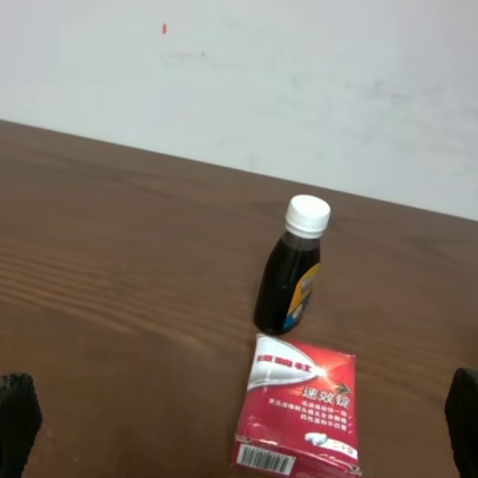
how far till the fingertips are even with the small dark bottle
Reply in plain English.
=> 0.209 meters forward.
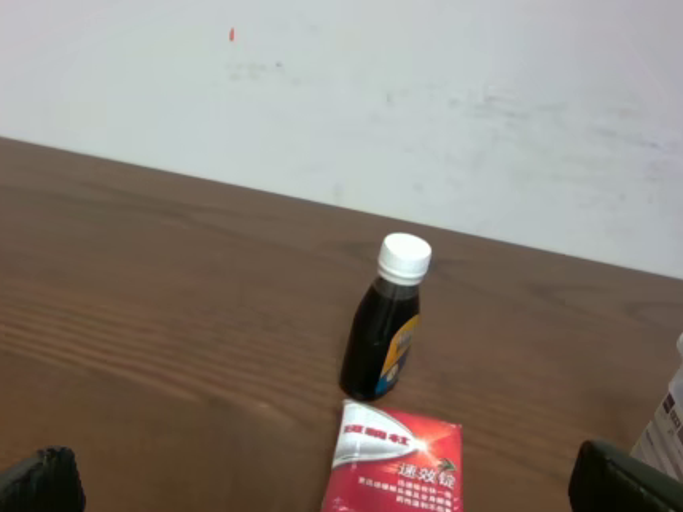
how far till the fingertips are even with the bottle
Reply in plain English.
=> 0.209 meters forward.
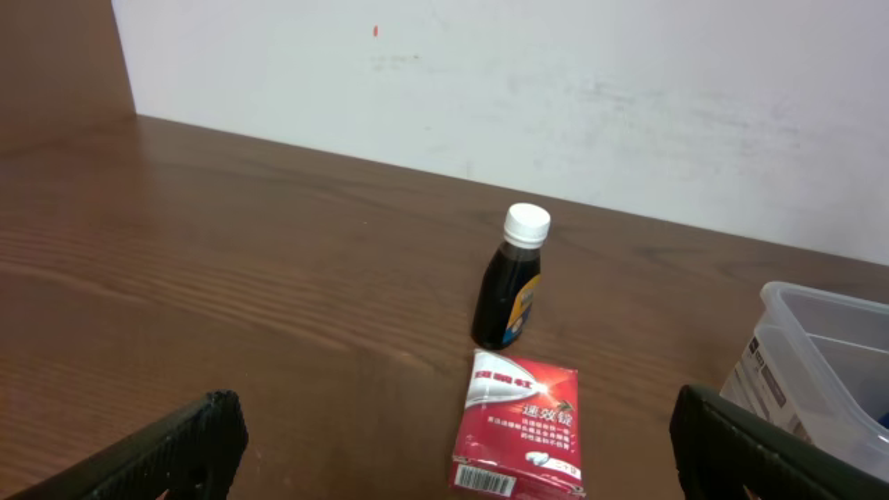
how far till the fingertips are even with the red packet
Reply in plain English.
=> 0.097 meters forward.
